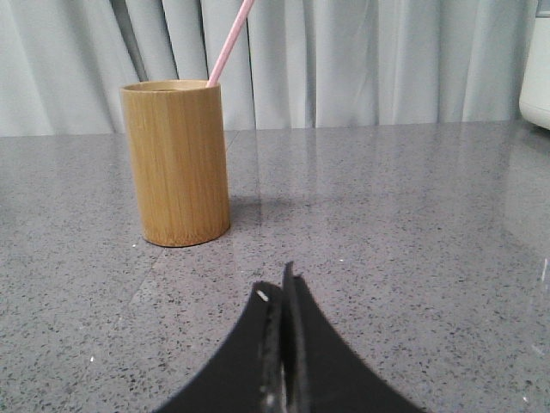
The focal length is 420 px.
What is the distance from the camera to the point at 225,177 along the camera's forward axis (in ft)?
1.227

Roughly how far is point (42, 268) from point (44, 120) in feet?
1.821

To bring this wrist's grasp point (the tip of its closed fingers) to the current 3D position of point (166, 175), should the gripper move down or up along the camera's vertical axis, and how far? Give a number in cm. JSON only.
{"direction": "up", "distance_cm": 4.9}

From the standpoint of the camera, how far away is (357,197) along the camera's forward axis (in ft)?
1.471

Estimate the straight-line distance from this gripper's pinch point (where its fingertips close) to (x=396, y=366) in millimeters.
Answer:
138

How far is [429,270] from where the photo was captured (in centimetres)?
30.9

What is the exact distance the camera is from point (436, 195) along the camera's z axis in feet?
1.443

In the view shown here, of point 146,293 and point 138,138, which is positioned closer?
point 146,293

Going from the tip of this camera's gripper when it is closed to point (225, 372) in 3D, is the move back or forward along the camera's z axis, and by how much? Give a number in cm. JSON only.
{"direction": "back", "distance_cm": 4.5}

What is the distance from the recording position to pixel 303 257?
335 millimetres

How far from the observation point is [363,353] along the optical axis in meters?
0.235

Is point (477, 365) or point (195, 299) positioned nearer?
point (477, 365)

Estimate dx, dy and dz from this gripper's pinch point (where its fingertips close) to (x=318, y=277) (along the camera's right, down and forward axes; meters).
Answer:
(0.030, 0.027, 0.191)

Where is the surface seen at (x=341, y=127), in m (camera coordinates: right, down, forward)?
(0.123, -0.122, 0.752)

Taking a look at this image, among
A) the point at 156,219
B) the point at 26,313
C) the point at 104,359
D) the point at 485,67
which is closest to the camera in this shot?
the point at 104,359

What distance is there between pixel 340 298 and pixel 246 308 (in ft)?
0.649

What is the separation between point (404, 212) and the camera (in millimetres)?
407

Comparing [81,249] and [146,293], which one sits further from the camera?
[81,249]

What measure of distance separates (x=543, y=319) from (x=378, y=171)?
0.291m

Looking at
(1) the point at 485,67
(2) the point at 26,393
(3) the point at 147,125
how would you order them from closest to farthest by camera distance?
(2) the point at 26,393 → (3) the point at 147,125 → (1) the point at 485,67

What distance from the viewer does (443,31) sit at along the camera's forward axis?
0.695 metres

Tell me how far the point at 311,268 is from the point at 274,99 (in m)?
0.492

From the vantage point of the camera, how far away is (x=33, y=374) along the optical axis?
0.765ft

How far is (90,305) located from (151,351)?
7.2 cm

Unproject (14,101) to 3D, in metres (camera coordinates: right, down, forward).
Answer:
(-0.476, -0.174, 0.787)

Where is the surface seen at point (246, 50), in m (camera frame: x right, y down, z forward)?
(-0.044, -0.247, 0.720)

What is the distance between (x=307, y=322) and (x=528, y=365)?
0.192m
